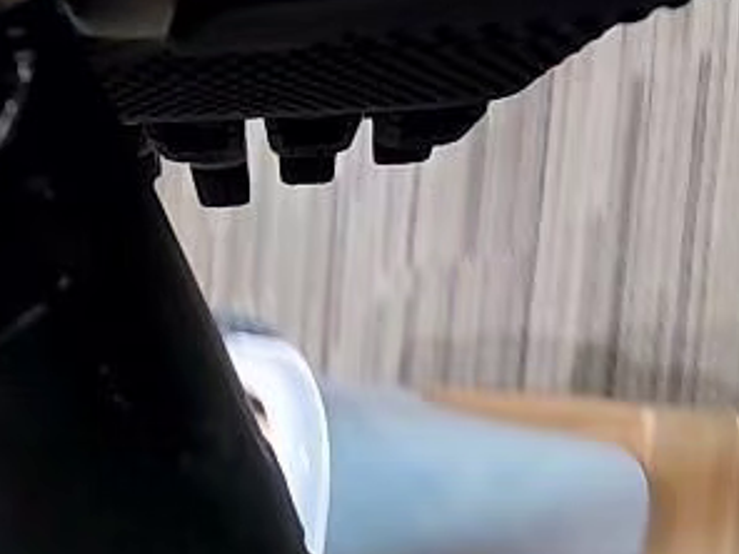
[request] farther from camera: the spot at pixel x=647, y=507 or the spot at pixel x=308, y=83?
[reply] spot at pixel x=647, y=507
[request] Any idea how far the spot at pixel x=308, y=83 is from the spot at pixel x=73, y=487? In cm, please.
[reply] 4.4
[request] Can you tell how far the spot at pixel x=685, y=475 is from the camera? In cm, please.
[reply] 49.8
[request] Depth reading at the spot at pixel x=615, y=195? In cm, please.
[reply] 73.1
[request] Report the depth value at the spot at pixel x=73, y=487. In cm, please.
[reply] 5.4
